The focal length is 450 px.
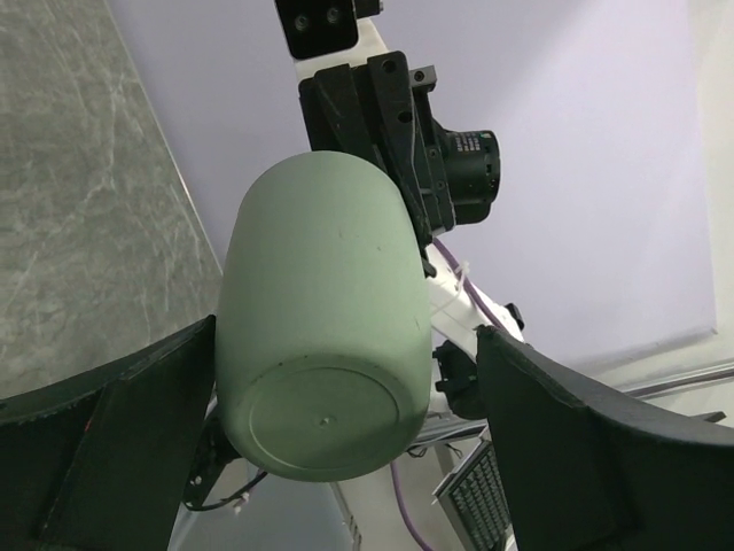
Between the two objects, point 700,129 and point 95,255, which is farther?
point 700,129

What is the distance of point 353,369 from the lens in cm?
10.5

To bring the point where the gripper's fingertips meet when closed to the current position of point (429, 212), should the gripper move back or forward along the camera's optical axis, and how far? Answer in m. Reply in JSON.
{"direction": "forward", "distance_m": 0.099}

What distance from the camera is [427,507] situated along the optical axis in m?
0.959

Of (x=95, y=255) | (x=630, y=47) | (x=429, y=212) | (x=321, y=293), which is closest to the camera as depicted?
(x=321, y=293)

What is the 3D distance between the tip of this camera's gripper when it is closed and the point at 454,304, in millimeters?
294

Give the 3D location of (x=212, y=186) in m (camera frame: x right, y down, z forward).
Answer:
(-0.286, -0.172, 0.839)

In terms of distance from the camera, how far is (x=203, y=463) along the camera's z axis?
594 mm

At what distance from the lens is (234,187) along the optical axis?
837 millimetres

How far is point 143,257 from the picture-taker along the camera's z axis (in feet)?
2.015

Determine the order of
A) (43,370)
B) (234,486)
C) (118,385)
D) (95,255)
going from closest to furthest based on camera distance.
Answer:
(118,385) < (43,370) < (95,255) < (234,486)

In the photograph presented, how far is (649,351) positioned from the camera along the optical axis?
0.896 metres

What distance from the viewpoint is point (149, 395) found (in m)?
0.100

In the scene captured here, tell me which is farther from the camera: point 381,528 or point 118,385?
point 381,528

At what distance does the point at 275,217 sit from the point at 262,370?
0.053 m

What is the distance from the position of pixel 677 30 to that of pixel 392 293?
2.872 feet

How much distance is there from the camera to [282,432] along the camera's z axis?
0.116m

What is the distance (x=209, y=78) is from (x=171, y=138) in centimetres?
12.9

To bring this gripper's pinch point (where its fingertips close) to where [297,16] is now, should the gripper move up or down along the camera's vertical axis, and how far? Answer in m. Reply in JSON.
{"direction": "up", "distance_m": 0.160}

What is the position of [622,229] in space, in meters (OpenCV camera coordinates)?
(0.474, -0.091, 0.821)

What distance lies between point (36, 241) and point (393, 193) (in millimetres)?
451

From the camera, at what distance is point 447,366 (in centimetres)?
55.8

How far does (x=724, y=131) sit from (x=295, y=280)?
94.2 centimetres

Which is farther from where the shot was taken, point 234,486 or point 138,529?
point 234,486

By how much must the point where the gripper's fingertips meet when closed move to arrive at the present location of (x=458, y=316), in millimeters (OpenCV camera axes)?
(97, 19, 292)

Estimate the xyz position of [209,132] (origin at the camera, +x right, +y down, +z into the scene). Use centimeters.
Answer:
(-28.3, -26.4, 80.9)

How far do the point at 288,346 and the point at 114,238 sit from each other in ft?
1.833
